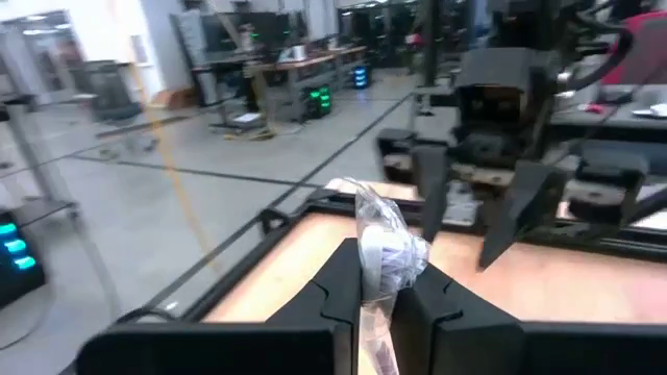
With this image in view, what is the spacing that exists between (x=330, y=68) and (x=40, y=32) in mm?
4157

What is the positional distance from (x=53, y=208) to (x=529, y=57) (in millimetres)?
3526

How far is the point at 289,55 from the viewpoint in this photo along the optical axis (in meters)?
5.01

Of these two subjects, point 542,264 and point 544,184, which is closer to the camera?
point 544,184

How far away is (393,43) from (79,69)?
4932 mm

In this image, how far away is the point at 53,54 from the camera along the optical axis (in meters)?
4.74

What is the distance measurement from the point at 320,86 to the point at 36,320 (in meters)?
4.27

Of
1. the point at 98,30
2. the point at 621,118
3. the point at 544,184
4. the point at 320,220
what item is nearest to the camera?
the point at 544,184

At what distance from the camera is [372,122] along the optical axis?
4756mm

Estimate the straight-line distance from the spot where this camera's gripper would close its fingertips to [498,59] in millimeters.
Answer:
181

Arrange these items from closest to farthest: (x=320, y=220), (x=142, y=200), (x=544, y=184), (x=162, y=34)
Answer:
(x=544, y=184)
(x=320, y=220)
(x=142, y=200)
(x=162, y=34)

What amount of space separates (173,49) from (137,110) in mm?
1294

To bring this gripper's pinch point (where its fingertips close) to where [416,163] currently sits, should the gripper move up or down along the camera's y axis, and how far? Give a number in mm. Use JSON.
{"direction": "up", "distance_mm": 41}

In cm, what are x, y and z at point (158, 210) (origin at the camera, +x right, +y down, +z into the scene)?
(-148.7, 17.0, 282.0)

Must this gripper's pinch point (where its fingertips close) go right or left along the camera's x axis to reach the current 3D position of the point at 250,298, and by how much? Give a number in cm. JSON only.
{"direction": "left", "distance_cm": 13.8}

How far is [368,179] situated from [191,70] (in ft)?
13.79

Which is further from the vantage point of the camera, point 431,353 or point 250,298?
point 250,298

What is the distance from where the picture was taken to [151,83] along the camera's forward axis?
5493 millimetres

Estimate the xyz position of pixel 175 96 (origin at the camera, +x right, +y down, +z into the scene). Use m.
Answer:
(-2.747, -1.616, 5.746)

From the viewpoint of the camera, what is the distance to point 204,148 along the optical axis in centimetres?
435.3

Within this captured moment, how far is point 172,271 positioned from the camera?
204.0cm

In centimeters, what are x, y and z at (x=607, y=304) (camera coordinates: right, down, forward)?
(35.2, 14.8, 43.4)

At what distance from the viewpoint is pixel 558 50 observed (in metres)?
0.25

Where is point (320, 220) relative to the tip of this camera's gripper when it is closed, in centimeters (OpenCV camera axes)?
(-4.2, 4.2, 58.8)

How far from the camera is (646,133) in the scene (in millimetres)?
905

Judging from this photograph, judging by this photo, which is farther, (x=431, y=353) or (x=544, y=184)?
(x=544, y=184)

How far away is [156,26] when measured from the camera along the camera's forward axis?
530.3 centimetres
